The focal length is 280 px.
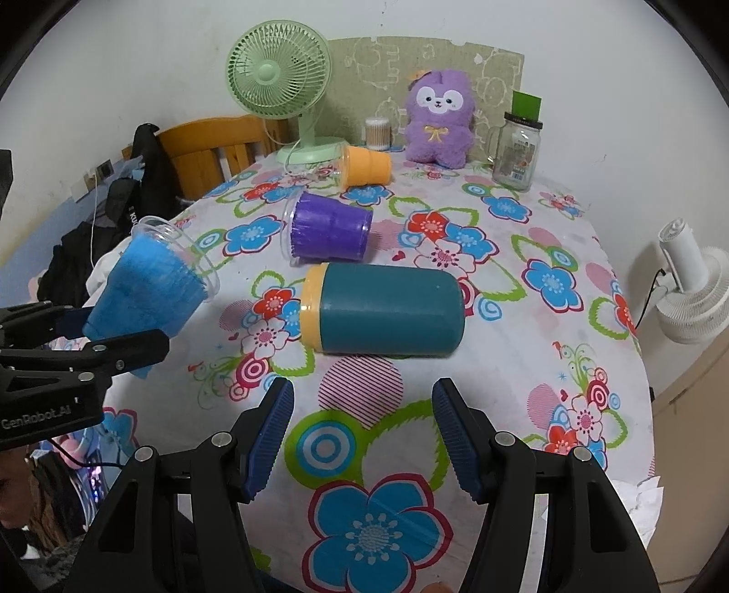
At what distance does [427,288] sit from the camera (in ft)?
0.592

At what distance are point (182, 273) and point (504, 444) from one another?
169mm

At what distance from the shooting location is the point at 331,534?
0.126 meters

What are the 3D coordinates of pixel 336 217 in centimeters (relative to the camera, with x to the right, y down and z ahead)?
(-2.3, -8.6, 24.6)

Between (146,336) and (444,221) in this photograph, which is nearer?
(146,336)

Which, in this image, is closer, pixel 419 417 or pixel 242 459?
pixel 242 459

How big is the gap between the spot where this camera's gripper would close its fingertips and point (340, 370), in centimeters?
7.6

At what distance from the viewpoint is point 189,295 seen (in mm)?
140

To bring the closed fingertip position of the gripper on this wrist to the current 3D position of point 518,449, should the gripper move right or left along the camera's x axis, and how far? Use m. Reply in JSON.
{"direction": "right", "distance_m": 0.045}

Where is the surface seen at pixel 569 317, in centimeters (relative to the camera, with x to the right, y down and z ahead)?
(20.8, 0.5, 22.6)

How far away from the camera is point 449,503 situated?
0.444 ft

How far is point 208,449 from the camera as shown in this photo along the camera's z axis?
0.066 metres

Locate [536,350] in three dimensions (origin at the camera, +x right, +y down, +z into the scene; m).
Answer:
(0.147, 0.033, 0.204)

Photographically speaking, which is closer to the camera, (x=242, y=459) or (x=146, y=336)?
(x=242, y=459)

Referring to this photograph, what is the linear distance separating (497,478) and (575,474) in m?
0.025

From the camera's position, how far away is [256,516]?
131 millimetres

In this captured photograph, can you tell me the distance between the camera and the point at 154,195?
2.381 ft

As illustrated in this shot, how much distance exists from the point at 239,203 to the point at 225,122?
0.470 m

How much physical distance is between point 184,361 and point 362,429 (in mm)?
165

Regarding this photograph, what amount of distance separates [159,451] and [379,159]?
44.2 centimetres

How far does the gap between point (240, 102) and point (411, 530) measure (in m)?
0.675

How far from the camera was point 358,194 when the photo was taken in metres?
0.397

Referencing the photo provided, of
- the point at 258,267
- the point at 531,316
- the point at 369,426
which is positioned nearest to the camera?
the point at 369,426

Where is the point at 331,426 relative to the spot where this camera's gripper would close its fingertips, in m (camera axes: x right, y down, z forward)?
(-0.021, 0.039, 0.045)

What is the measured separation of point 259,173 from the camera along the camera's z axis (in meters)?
0.499

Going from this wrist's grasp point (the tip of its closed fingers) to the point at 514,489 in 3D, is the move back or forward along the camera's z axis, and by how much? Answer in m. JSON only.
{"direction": "back", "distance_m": 0.077}

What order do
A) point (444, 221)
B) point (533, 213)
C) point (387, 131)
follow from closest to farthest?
point (444, 221) → point (533, 213) → point (387, 131)
